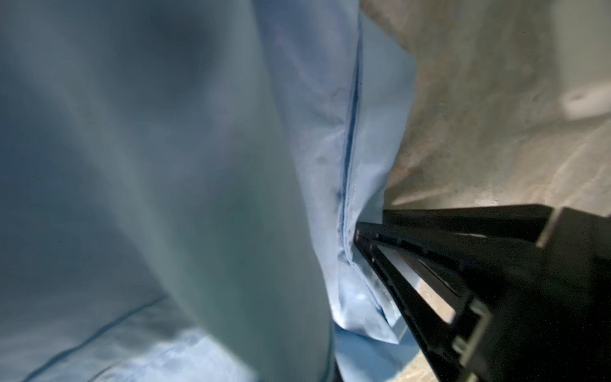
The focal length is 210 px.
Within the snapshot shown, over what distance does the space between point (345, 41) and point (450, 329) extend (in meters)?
0.125

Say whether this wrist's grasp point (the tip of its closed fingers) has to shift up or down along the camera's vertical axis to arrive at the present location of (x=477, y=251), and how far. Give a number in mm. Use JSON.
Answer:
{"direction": "up", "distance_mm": 33}

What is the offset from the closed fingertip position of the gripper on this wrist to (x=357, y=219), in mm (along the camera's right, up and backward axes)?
(36, 37, -38)

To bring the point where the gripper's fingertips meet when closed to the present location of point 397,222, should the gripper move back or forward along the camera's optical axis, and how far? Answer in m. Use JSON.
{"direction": "forward", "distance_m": 0.040}

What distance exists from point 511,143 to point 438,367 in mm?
135

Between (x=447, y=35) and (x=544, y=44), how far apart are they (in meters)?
0.059

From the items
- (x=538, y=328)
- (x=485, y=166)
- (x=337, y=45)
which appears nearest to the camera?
(x=538, y=328)

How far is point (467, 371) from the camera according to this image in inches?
3.12

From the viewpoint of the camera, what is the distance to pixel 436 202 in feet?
0.492

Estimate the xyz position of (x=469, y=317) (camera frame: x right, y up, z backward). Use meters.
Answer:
(0.061, -0.042, -0.078)

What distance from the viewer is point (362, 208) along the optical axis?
0.130 m

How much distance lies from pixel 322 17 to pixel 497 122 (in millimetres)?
123

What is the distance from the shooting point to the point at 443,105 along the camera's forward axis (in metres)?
0.124

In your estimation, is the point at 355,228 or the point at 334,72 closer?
the point at 334,72

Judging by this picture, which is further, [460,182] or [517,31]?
[460,182]

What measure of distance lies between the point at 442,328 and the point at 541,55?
0.149 metres

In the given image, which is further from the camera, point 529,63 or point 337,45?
point 529,63

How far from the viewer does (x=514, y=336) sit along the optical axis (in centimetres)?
6.2

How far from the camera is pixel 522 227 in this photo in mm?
95

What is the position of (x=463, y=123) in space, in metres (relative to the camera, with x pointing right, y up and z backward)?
(0.099, 0.040, -0.130)

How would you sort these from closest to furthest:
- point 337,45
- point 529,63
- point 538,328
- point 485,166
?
point 538,328
point 337,45
point 529,63
point 485,166

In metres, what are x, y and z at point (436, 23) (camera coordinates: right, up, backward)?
(0.068, 0.081, -0.107)

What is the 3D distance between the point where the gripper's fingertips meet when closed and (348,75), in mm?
108

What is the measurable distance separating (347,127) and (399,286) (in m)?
0.083

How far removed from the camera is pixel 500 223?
0.100m

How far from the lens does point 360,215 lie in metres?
0.131

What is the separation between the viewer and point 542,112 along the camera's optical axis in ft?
0.436
